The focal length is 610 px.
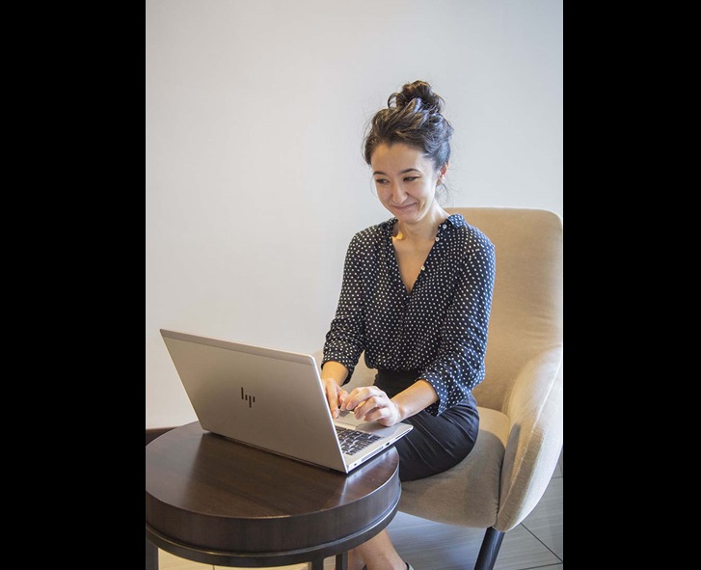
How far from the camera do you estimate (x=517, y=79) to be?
2.44 m

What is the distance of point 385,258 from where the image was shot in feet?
4.99

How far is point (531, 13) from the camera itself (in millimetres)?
2415

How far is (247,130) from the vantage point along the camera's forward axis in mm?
2149

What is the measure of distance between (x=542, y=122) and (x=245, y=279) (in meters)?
1.37

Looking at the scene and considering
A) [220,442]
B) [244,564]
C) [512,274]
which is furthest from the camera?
[512,274]

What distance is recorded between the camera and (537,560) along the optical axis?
5.45ft

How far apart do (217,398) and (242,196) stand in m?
1.22

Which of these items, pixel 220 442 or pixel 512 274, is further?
pixel 512 274

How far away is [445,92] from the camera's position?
92.7 inches

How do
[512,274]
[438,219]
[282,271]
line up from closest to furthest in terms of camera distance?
[438,219], [512,274], [282,271]

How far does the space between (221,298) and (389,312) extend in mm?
877

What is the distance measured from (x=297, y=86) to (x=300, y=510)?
65.6 inches

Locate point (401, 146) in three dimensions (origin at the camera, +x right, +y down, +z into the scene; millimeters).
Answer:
(113, -306, 1345)

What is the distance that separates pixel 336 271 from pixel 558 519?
115 cm

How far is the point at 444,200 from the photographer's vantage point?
8.04 ft

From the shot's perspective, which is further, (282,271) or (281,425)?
(282,271)

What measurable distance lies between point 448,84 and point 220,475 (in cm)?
183

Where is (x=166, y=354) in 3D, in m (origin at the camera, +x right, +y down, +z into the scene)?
(-0.66, 0.25, 2.17)

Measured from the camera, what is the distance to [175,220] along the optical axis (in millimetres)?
2112

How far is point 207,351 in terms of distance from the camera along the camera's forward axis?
3.30 ft

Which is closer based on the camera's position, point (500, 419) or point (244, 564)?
point (244, 564)

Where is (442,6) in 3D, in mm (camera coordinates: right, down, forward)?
(343, -1044, 2297)
